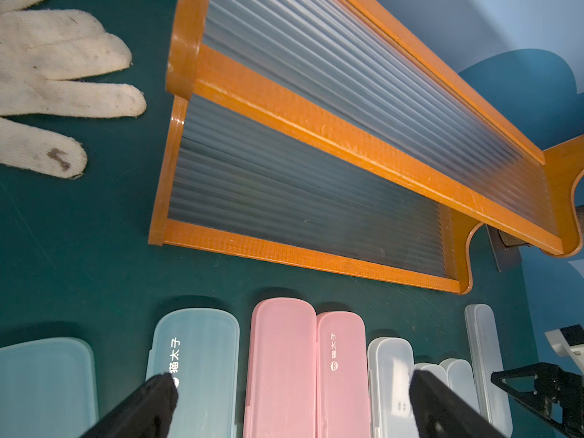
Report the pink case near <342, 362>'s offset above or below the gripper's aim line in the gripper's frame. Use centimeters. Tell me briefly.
Go 16.5 cm down.

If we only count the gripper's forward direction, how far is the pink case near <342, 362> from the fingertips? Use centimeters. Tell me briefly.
Still 13.1 cm.

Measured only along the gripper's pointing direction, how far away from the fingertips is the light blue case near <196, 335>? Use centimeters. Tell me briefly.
9.2 cm forward.

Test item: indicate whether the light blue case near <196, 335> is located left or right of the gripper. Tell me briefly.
Left, I think.

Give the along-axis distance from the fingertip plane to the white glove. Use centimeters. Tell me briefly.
17.6 cm forward.

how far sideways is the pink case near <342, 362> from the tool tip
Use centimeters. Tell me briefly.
5.8 cm to the right, roughly.

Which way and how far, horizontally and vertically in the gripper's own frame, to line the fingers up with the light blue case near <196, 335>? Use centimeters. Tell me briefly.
It's 8.4 cm to the left and 8.1 cm down.

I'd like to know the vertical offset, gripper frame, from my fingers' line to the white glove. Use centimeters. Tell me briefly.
Just 12.3 cm up.

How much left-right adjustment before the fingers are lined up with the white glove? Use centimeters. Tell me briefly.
Around 22.2 cm to the left.

